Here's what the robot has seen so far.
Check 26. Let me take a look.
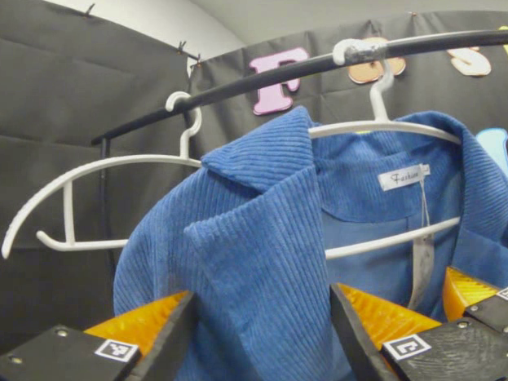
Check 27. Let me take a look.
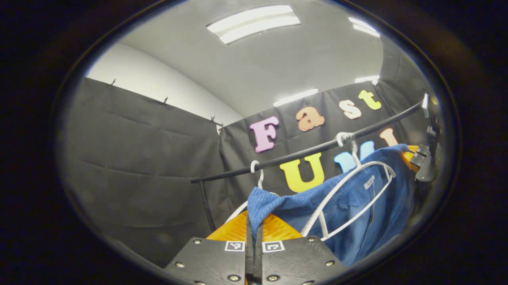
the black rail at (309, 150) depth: 0.25 m
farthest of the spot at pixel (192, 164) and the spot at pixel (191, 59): The spot at pixel (191, 59)
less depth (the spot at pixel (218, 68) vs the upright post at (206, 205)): The upright post at (206, 205)
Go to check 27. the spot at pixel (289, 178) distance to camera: 0.85 m
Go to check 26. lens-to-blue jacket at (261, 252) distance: 0.12 m
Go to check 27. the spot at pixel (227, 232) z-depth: 0.08 m
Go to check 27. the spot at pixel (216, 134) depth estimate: 1.32 m
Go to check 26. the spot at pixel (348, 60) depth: 0.19 m
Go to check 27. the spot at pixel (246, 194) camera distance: 0.90 m
